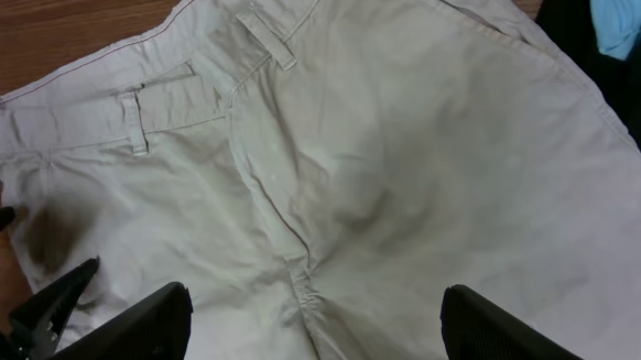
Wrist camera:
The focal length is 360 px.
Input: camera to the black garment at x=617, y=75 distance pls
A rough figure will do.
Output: Approx. 23cm
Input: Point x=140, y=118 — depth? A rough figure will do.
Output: Approx. 32cm
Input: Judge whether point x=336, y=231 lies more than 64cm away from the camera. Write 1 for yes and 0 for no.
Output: 0
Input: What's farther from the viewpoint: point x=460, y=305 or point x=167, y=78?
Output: Point x=167, y=78
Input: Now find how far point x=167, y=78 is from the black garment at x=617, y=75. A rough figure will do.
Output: Approx. 33cm
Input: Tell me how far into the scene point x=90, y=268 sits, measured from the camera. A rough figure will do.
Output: Approx. 31cm
